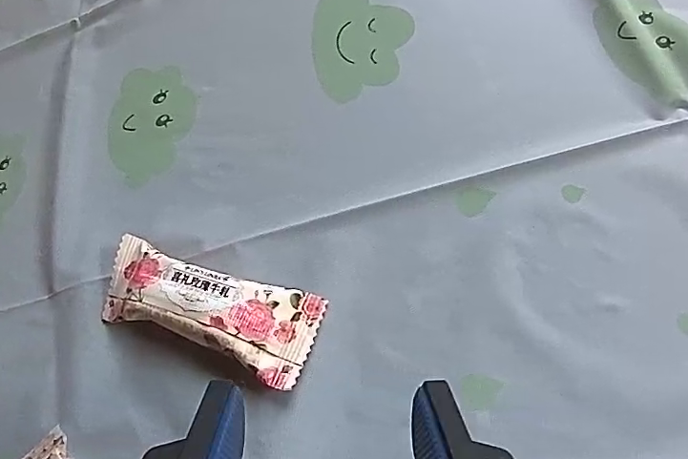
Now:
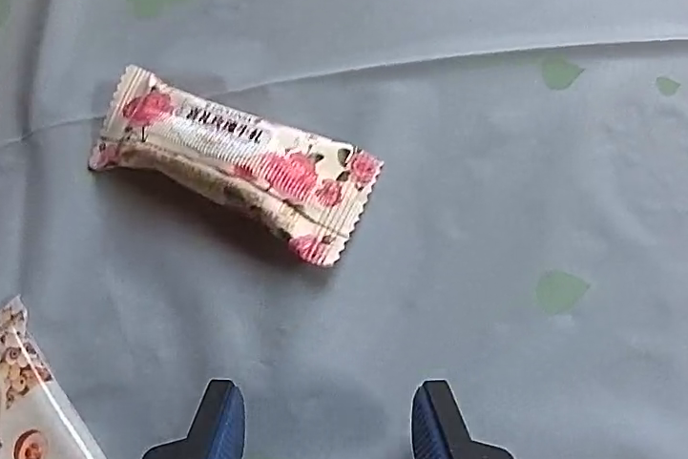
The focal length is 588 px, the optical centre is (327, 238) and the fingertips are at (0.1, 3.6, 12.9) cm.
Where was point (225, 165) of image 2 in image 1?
[203, 318]
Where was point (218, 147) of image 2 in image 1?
[196, 303]
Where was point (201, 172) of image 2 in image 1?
[186, 324]
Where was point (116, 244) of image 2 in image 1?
[129, 380]
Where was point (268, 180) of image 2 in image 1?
[236, 327]
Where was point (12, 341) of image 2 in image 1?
out of view
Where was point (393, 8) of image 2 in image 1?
[334, 160]
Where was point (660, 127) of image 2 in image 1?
[567, 233]
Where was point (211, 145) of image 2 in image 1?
[191, 302]
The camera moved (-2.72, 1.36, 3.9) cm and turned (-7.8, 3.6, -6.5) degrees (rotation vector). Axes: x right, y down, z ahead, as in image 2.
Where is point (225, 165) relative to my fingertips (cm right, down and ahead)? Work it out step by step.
In image 1: (203, 318)
Lens distortion: small
Corrected for the turn = (203, 318) rotated by (7.8, -3.6, 6.5) degrees = (161, 221)
Parallax in x = 161 - 225 = -64 px
Pixels from centre = 161 - 327 = -166 px
Depth = (focal length × move right - pixels from centre × move ahead) / parallax = (588 × (-2.72) - (-166) × 3.9) / (-64) = (-1599.36 - (-647.4)) / (-64) = -951.96 / (-64) = 14.9 cm
Right of the camera = (x - centre x) × depth / focal length = (225 - 327) × 14.9 / 588 = -2.6 cm
Down from the camera = (y - centre y) × depth / focal length = (165 - 238) × 14.9 / 588 = -1.8 cm
From the fingertips = (right, down, depth) - fingertips = (-2.6, -1.8, 14.9) - (0.1, 3.6, 12.9) = (-2.7, -5.4, 2.0) cm
Between the fingers? no
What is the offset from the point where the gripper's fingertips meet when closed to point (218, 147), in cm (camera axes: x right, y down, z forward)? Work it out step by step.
In image 1: (196, 303)
Lens distortion: small
Corrected for the turn = (196, 303) rotated by (7.8, -3.6, 6.5) degrees = (155, 206)
Parallax in x = 155 - 218 = -63 px
Pixels from centre = 155 - 327 = -172 px
Depth = (focal length × move right - pixels from centre × move ahead) / parallax = (588 × (-2.72) - (-172) × 3.9) / (-63) = (-1599.36 - (-670.8)) / (-63) = -928.56 / (-63) = 14.7 cm
Right of the camera = (x - centre x) × depth / focal length = (218 - 327) × 14.7 / 588 = -2.7 cm
Down from the camera = (y - centre y) × depth / focal length = (147 - 238) × 14.7 / 588 = -2.3 cm
From the fingertips = (right, down, depth) - fingertips = (-2.7, -2.3, 14.7) - (0.1, 3.6, 12.9) = (-2.8, -5.9, 1.8) cm
Between the fingers? no
